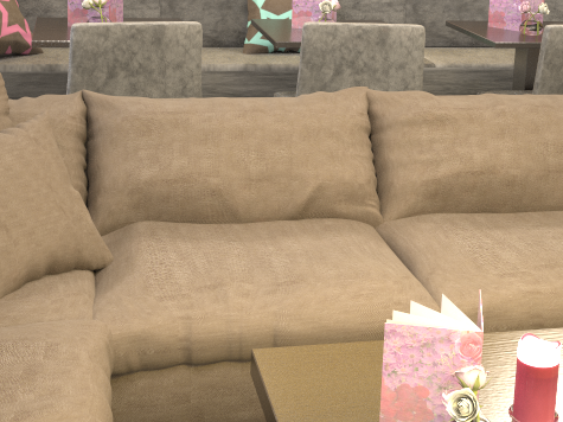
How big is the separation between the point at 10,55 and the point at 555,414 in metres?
2.95

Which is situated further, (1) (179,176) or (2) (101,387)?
(1) (179,176)

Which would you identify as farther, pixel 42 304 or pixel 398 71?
pixel 398 71

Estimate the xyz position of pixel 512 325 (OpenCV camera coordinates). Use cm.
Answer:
(46, 23, 213)

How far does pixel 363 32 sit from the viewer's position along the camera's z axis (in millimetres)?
3103

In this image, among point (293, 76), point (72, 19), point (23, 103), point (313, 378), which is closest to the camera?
point (313, 378)

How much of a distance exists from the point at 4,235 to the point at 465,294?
2.98 feet

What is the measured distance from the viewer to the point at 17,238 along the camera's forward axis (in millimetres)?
2062

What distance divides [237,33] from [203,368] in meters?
2.53

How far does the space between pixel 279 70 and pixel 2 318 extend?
2.23 metres

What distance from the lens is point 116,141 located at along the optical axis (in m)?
2.42

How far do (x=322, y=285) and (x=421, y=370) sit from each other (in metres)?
0.58

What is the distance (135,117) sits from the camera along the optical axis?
2.42 metres

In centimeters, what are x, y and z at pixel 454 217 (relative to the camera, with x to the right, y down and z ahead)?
(42, 2, 254)

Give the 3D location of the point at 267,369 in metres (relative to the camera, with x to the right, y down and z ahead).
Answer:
(-0.02, 0.25, 1.76)

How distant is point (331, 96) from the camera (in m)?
2.59

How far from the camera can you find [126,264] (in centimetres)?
223

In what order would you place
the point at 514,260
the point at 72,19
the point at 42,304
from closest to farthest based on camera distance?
the point at 42,304 → the point at 514,260 → the point at 72,19

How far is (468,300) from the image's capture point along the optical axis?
83.3 inches

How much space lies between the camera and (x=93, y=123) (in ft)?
8.12

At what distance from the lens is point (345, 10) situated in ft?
14.5

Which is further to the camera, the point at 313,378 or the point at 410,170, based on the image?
the point at 410,170

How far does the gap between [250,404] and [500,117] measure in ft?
3.20
